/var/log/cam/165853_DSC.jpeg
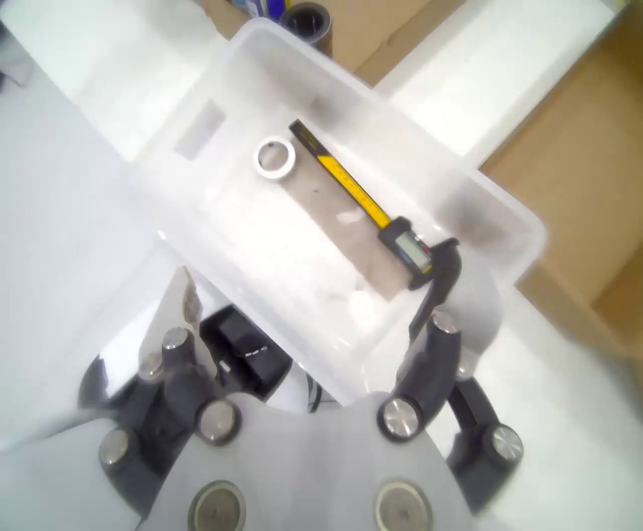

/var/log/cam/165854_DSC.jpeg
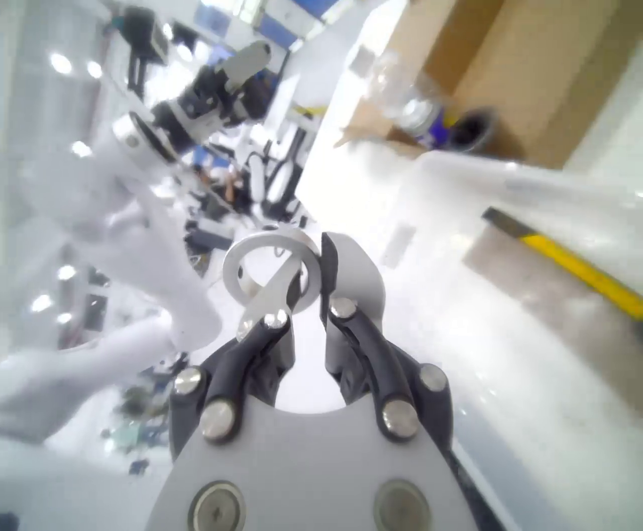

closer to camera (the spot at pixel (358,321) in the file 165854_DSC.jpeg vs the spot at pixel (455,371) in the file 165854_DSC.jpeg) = spot at pixel (358,321) in the file 165854_DSC.jpeg
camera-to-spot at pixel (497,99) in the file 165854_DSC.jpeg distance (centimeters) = 29.1
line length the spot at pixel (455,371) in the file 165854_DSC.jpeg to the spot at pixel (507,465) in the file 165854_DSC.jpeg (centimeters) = 9.1
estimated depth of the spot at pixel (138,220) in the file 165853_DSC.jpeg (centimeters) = 30.5
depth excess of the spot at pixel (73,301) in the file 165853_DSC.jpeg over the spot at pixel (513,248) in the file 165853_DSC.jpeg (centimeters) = 13.0
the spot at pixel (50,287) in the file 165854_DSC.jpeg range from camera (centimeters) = 379.2
